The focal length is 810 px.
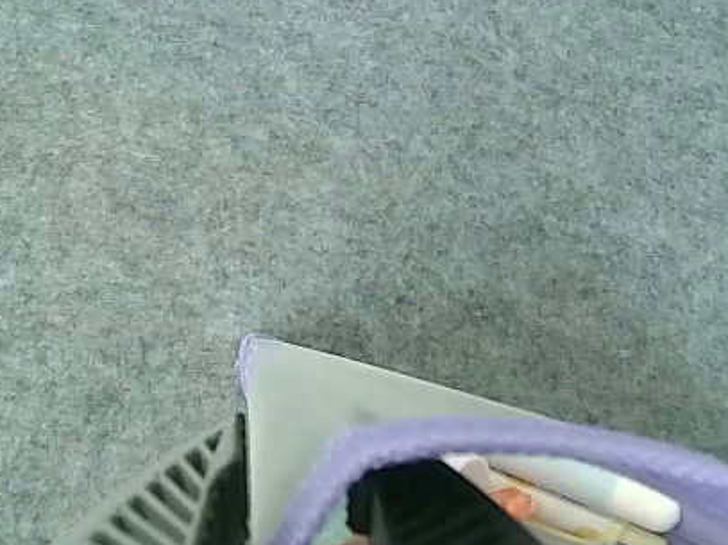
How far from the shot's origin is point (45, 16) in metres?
0.327

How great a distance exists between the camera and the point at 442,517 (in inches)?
4.17

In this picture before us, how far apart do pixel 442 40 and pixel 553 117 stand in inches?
2.34

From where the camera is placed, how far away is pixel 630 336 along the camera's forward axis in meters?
0.340

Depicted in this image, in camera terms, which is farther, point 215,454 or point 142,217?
point 142,217

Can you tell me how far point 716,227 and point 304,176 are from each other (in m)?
0.182

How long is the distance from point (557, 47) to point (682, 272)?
0.115 m

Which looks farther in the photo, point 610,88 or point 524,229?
point 610,88

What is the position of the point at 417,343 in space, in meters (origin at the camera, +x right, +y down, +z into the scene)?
(0.021, 0.028, 0.320)

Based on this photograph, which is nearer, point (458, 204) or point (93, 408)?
point (93, 408)

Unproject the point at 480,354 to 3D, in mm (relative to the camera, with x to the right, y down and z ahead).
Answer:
(46, 33, 324)

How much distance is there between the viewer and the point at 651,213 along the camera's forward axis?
0.361 metres

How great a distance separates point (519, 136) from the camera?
0.358 m

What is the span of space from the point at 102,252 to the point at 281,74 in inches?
4.23

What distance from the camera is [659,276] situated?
0.352 metres

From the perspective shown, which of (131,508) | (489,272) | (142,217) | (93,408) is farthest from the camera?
(489,272)

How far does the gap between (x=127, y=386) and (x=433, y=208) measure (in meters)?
0.143

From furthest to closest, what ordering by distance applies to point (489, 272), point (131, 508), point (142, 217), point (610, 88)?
point (610, 88) → point (489, 272) → point (142, 217) → point (131, 508)

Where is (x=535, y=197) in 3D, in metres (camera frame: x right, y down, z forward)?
(0.073, -0.032, 0.351)

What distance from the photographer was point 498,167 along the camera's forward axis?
1.153 feet

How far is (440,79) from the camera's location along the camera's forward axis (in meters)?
0.359

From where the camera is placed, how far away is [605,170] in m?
0.362

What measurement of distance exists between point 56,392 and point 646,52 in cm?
29.8
